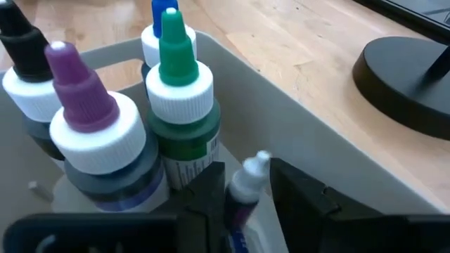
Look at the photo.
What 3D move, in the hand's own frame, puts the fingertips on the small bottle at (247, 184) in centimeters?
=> Left 0.1 centimetres, down 0.5 centimetres, back 0.8 centimetres.
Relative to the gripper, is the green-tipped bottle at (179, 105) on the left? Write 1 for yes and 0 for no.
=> 1
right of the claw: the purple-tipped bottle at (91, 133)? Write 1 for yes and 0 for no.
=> 0
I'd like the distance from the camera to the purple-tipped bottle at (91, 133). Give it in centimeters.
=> 7.5 centimetres.
